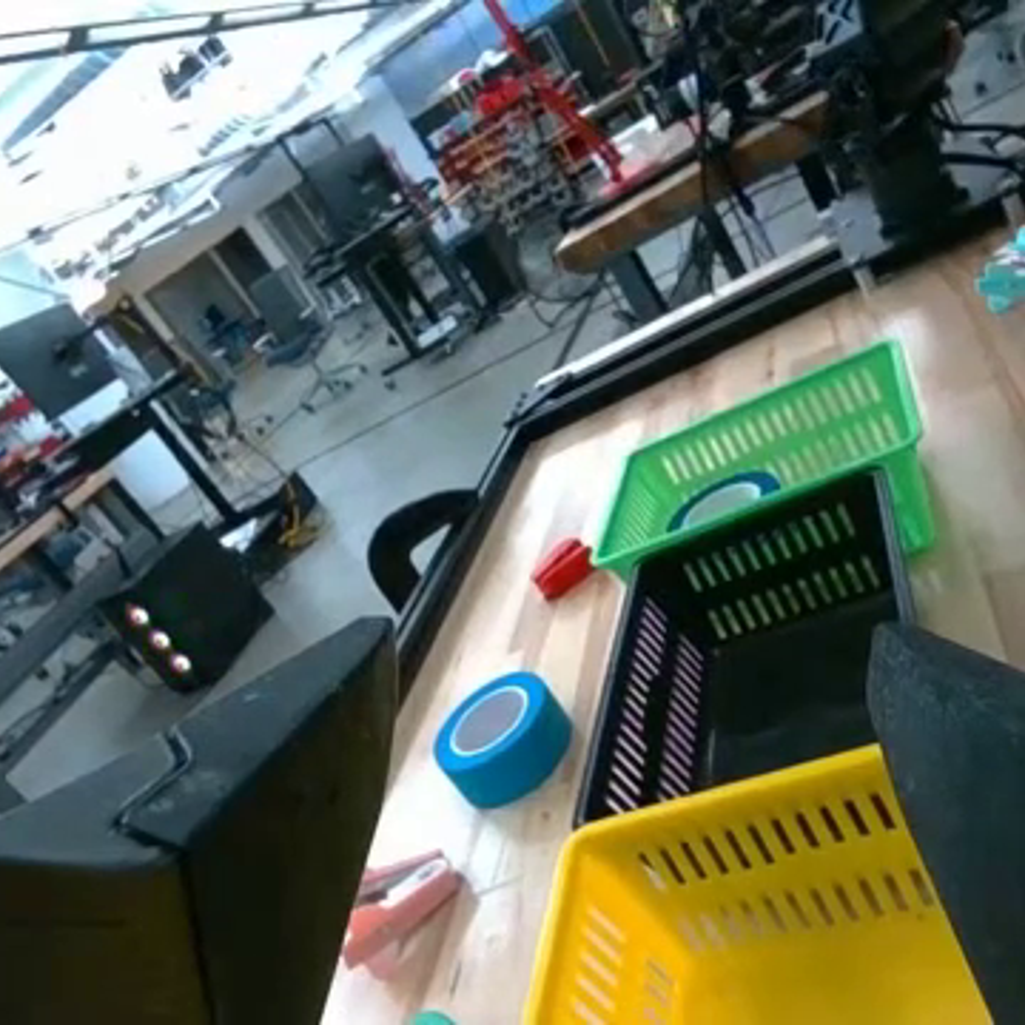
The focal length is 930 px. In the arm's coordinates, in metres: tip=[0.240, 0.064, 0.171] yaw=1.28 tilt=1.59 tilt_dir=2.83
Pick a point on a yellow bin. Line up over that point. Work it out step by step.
Yellow bin: pixel (750, 898)
Going straight down, the gripper lands: below the image
Offset right in the image ≈ -0.033 m
Offset up in the image ≈ 0.123 m
Image right, in the arm's axes = (cos(yaw), sin(yaw)) = (cos(1.28), sin(1.28)) = (0.287, 0.958)
Image up, in the arm's axes = (-sin(yaw), cos(yaw)) = (-0.958, 0.287)
Move = offset right × image right + offset up × image up = -0.033 × (0.287, 0.958) + 0.123 × (-0.958, 0.287) = (-0.127, 0.004) m
New position = tip + move = (0.240, 0.064) + (-0.127, 0.004) = (0.113, 0.068) m
Distance to move = √((-0.127)² + 0.004²) = 0.127 m
Lined up before the move (within 0.02 m)? 0.127 ≥ 0.02, so no
